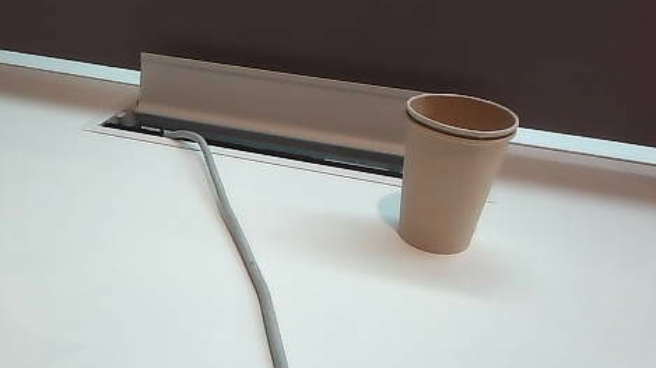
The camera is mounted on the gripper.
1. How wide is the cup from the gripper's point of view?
In reality, the cup is 0.061 metres wide.
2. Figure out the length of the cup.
Taking its longest dimension, the cup measures about 0.114 metres.
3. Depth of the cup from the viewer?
In this image, the depth of the cup is roughly 0.408 metres.
